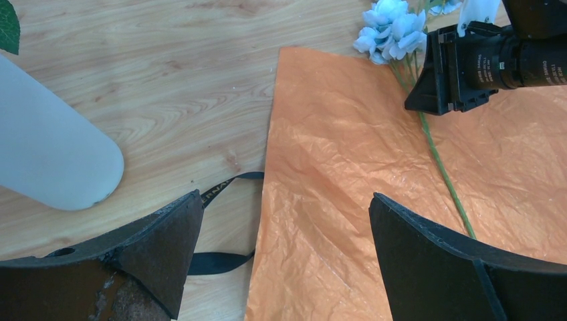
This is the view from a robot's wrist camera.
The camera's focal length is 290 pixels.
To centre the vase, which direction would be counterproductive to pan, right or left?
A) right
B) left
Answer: A
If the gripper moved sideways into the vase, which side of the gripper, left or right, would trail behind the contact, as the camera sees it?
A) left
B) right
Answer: B
